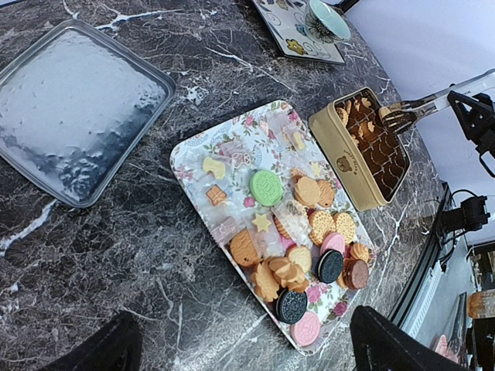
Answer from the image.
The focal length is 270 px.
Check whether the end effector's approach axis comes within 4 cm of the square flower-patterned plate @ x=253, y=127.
yep
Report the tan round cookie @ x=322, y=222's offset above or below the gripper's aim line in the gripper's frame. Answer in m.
0.094 m down
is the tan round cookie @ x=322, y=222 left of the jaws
nope
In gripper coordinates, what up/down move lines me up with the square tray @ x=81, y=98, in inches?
3.0 in up
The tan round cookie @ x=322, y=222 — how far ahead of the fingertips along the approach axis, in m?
0.228 m
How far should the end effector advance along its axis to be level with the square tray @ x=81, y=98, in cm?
19.3 cm
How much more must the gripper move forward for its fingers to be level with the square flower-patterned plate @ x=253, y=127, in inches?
11.1 in
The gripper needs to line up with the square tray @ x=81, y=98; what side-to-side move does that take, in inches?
6.9 in to the left
